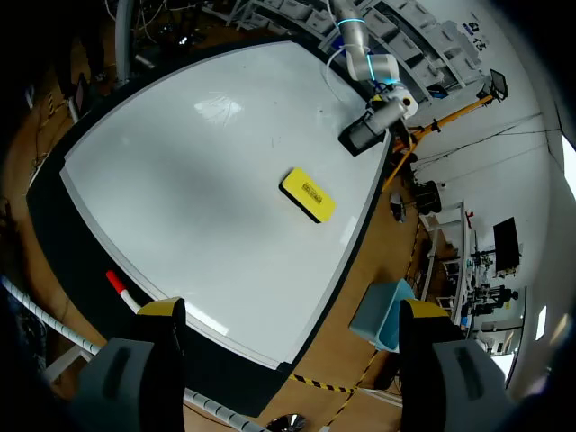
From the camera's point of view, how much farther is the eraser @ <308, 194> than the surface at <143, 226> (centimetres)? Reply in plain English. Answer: Depth difference is 12.5 centimeters.
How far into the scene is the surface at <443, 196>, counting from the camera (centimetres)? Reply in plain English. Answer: About 228.9 centimeters.
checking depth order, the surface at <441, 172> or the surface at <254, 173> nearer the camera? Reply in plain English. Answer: Looks like the surface at <254, 173>.
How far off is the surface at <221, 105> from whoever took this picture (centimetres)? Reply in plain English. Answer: It's 32.1 centimeters away.
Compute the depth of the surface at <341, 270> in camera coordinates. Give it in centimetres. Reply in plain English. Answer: Somewhere near 37.7 centimeters.
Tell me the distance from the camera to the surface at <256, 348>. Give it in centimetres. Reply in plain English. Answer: That's 25.8 centimeters.
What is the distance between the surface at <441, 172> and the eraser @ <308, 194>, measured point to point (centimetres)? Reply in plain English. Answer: Approximately 279.2 centimeters.
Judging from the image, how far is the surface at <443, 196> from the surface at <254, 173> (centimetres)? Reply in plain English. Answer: About 315.0 centimeters apart.
